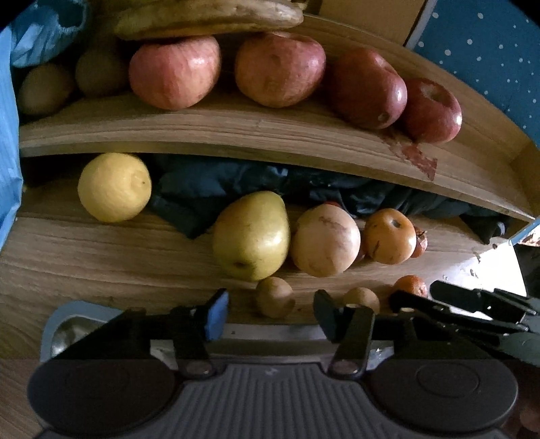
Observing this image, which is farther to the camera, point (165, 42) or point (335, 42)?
point (335, 42)

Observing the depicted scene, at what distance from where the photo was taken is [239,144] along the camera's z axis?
15.4cm

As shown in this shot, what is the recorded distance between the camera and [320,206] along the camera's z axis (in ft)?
0.557

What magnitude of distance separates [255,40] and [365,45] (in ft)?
0.351

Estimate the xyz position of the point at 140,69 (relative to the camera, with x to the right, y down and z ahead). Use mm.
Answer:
(-82, -102, 116)

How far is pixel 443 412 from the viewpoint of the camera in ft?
0.116

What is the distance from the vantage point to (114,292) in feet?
0.508

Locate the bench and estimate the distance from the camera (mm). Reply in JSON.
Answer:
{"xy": [84, 257], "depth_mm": 160}

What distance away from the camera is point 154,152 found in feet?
0.547

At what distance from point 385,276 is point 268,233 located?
12.1cm

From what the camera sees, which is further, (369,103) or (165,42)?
(369,103)

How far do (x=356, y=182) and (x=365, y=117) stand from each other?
5.4cm

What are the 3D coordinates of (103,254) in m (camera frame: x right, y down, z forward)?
(-0.133, 0.017, 0.165)

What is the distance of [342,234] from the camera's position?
15.8 centimetres

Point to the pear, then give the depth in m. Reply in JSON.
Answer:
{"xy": [251, 235], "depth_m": 0.144}

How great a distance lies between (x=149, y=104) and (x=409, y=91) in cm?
21.5

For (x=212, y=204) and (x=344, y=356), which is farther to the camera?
(x=212, y=204)

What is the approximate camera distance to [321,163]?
16.7cm

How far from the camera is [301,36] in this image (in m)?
0.144
